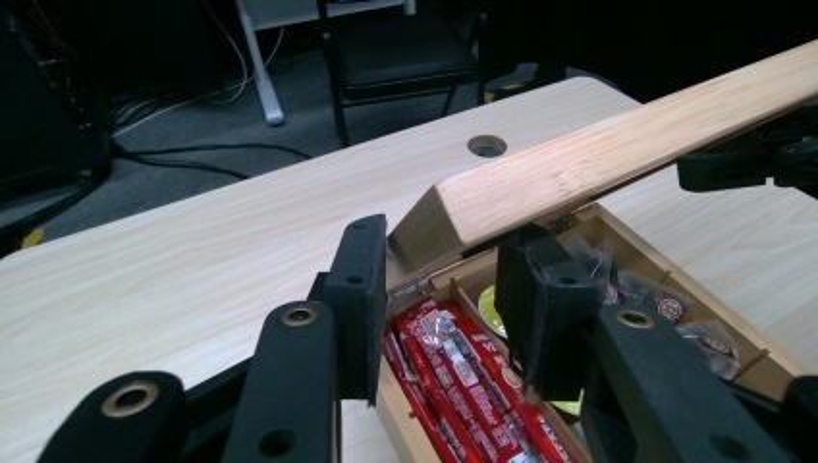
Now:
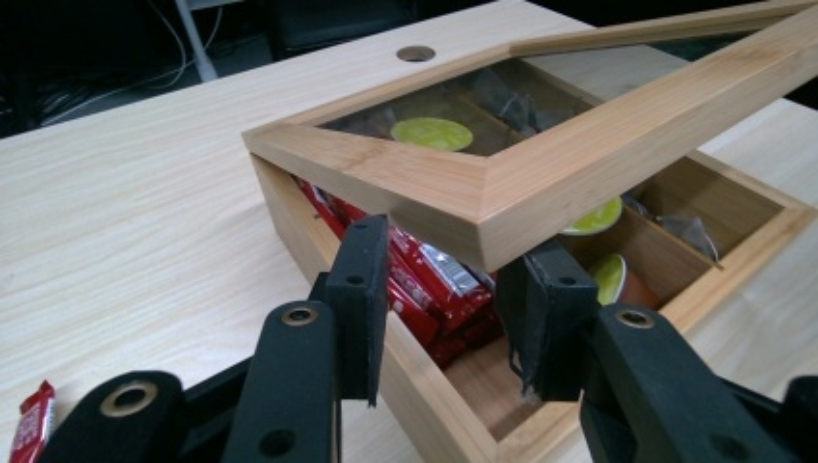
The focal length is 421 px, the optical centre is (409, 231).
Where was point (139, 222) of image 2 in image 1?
[228, 339]
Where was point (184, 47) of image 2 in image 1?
[245, 62]
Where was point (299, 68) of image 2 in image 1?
[373, 156]
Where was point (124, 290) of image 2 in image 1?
hidden
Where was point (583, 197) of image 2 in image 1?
moved
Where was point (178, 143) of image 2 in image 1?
[260, 243]
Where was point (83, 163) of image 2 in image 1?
[176, 259]
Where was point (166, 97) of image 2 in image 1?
[248, 183]
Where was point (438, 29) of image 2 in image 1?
[509, 115]
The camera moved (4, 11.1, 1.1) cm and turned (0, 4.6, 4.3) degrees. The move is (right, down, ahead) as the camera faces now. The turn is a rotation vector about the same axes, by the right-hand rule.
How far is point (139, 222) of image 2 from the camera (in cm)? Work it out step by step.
Match in image 1: (228, 339)
Lens distortion: small
Without the rotation = (228, 339) rotated by (0, -4.6, -4.3) degrees = (196, 358)
Disparity in y = 358 - 222 = 136 px
Pixels from centre = 358 - 231 = 127 px
Depth = (focal length × move down - pixels from centre × move ahead) / disparity = (421 × 11.1 - 127 × 1.1) / 136 = (4673.1 - 139.7) / 136 = 4533.4 / 136 = 33.3 cm
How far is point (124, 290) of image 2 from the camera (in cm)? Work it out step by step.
Match in image 1: hidden, so can't triangulate
Estimated depth ≈ 28.4 cm
